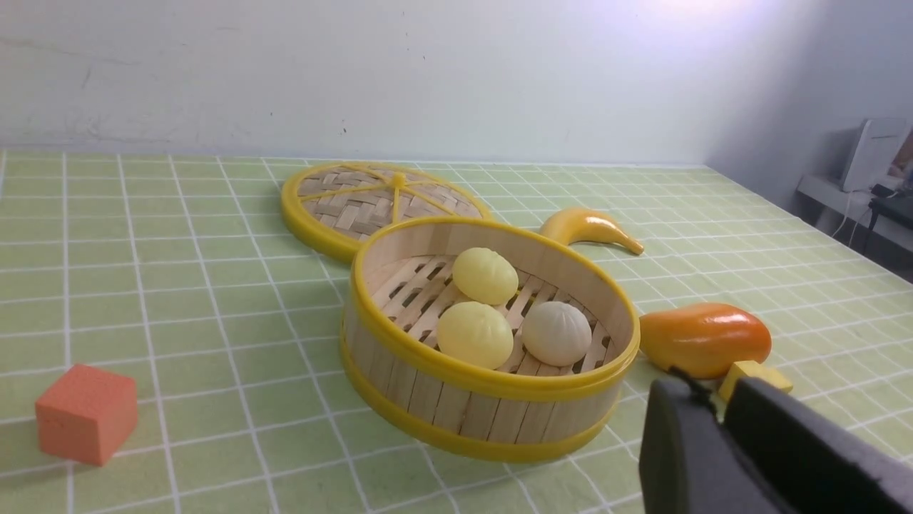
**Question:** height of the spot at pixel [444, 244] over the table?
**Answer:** 39 mm.

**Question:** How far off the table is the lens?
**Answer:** 302 mm.

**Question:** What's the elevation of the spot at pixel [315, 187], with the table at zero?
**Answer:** 24 mm.

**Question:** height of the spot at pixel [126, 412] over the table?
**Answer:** 17 mm.

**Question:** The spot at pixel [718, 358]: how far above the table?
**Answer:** 32 mm.

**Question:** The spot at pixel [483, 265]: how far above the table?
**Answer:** 57 mm.

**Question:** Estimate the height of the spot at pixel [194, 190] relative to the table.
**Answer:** 0 mm.

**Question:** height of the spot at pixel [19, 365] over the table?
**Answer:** 0 mm.

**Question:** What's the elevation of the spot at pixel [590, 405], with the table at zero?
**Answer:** 44 mm.

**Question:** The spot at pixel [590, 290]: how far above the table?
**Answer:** 48 mm.

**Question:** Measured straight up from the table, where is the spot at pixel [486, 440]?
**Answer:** 15 mm.

